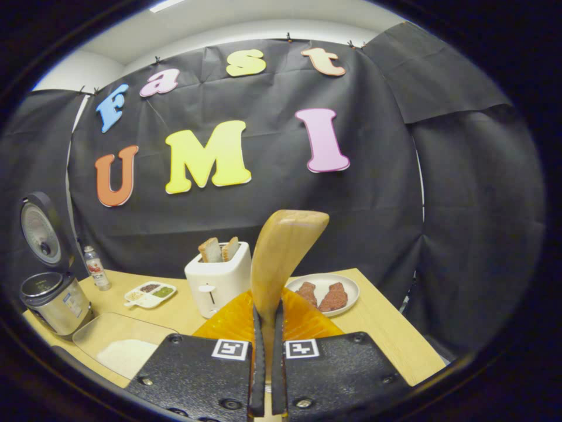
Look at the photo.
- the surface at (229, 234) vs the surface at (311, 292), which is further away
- It would be the surface at (229, 234).
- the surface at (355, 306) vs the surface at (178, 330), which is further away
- It would be the surface at (355, 306).
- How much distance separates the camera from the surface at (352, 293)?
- 41.0 cm, roughly.
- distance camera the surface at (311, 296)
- That's 42.3 cm.
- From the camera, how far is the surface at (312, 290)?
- Somewhere near 45.7 cm.
